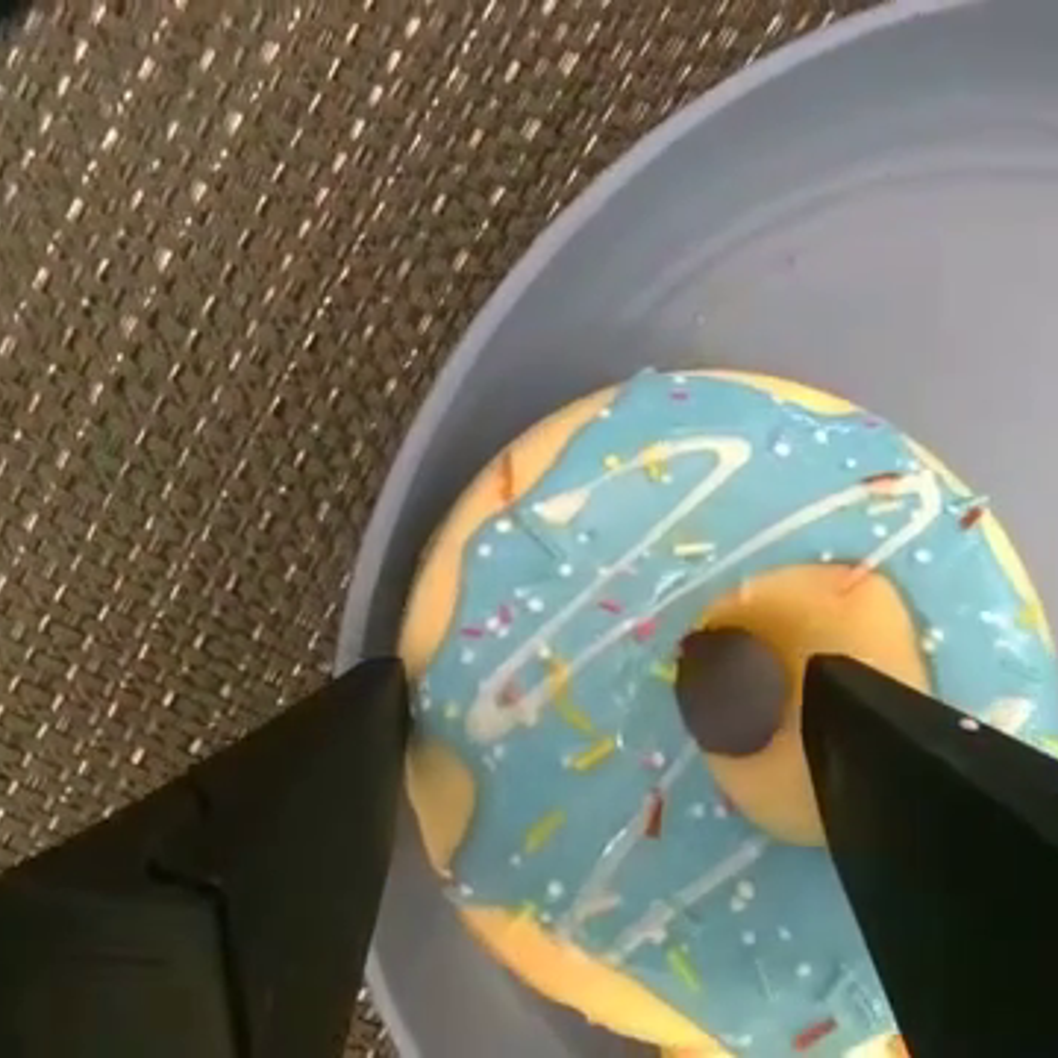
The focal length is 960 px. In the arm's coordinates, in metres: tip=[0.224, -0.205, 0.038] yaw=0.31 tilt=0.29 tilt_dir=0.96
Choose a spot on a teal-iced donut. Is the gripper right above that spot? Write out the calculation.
Teal-iced donut: pixel (724, 692)
Going straight down, the gripper lands at: (615, 706)
Offset right in the picture ≈ 0.017 m
Offset up in the picture ≈ -0.002 m
Picture right, in the arm's axes = (cos(yaw), sin(yaw)) = (cos(0.31), sin(0.31)) = (0.952, 0.305)
Picture up, in the arm's axes = (-sin(yaw), cos(yaw)) = (-0.305, 0.952)
Move = offset right * picture right + offset up * picture up = 0.017 * (0.952, 0.305) + (-0.002) * (-0.305, 0.952) = (0.017, 0.003) m
New position = tip + move = (0.224, -0.205) + (0.017, 0.003) = (0.241, -0.202) m
Length of the move = sqrt(0.017^2 + 0.003^2) = 0.017 m
Lined up (within 0.02 m)? 0.017 < 0.02, so yes
